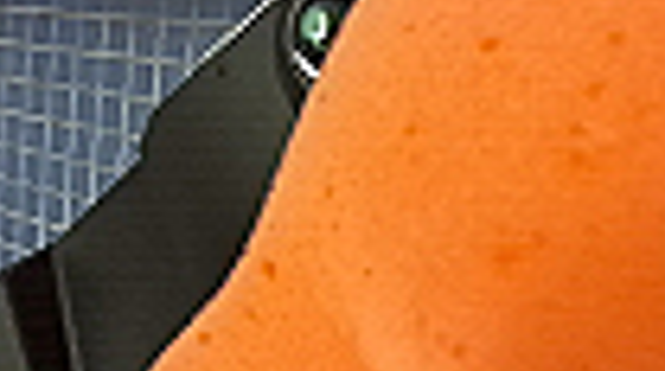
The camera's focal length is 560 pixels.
Where along the depth axis is the spot at pixel <188, 143>, counting from the camera?
1: 0.67 metres
2: 1.33 metres
3: 0.34 metres
-> 3
I'd like to know the distance between the blue mosaic floor @ <28, 118> and the spot at pixel <92, 35>.
1: 0.19 metres
2: 0.09 metres
3: 0.38 metres
-> 1
What distance separates the spot at pixel <233, 220> from the camera?
1: 0.32 metres
2: 0.11 metres
3: 0.19 metres
4: 0.06 metres
-> 1
Range to the blue mosaic floor @ <28, 118>?
1: 0.91 metres
2: 3.50 metres
3: 1.78 metres
4: 0.46 metres
-> 1
In terms of distance from the camera, by what margin does the spot at pixel <201, 28> exceed the spot at pixel <41, 329>?
1: 0.24 metres
2: 0.40 metres
-> 1
From the camera's viewpoint, is the spot at pixel <92, 35> closer in than the spot at pixel <156, 131>?
1: Yes
2: No
-> 2
how far is the spot at pixel <131, 335> from the spot at pixel <233, 220> in real life
1: 0.08 metres
2: 0.16 metres
3: 0.04 metres
4: 0.34 metres
-> 2
